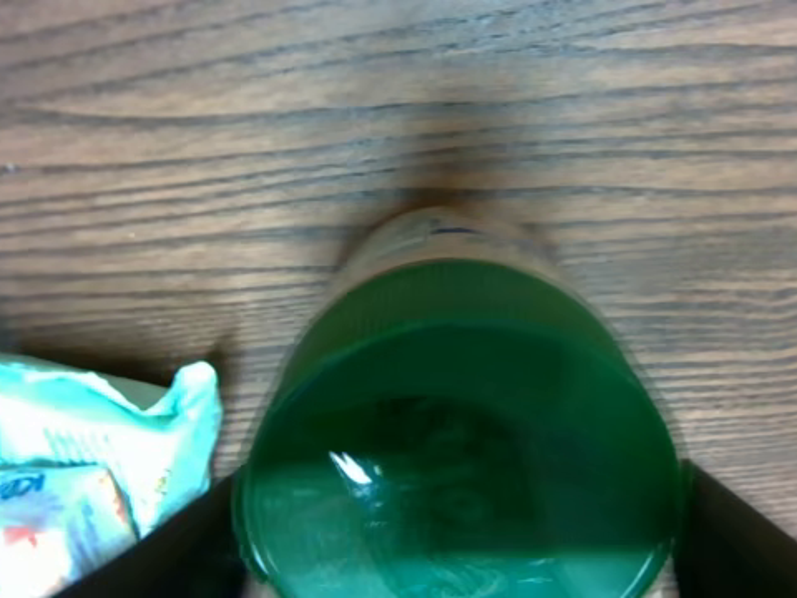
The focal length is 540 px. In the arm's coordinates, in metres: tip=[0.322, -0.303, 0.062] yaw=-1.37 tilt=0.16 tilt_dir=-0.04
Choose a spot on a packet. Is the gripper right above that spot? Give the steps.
Packet: pixel (15, 412)
Going straight down, the gripper lands at: (449, 491)
Gap right in the picture ~ -0.108 m
Gap up in the picture ~ -0.008 m, ignoring height (the point only appears above the landing spot because of the viewpoint)
Picture right, in the arm's axes = (cos(yaw), sin(yaw)) = (cos(-1.37), sin(-1.37)) = (0.199, -0.980)
Picture up, in the arm's axes = (-sin(yaw), cos(yaw)) = (0.980, 0.199)
Move = gap right * picture right + gap up * picture up = -0.108 * (0.199, -0.980) + (-0.008) * (0.980, 0.199) = (-0.029, 0.104) m
Target = tip + move = (0.322, -0.303) + (-0.029, 0.104) = (0.293, -0.199) m
Distance to move = sqrt((-0.029)**2 + 0.104**2) = 0.108 m
Lined up (within 0.02 m)? 0.108 >= 0.02, so no
